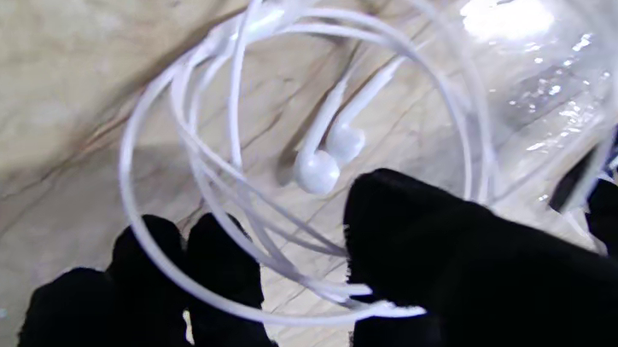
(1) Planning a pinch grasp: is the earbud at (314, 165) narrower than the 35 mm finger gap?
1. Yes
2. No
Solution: 1
